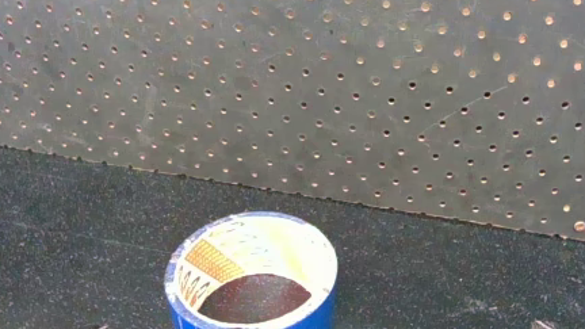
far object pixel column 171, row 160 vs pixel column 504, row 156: Pixel column 171, row 160
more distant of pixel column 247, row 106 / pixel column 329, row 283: Pixel column 247, row 106
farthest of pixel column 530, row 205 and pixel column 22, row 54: Pixel column 22, row 54
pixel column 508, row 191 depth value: 0.317 meters
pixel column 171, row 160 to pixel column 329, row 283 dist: 0.216 meters
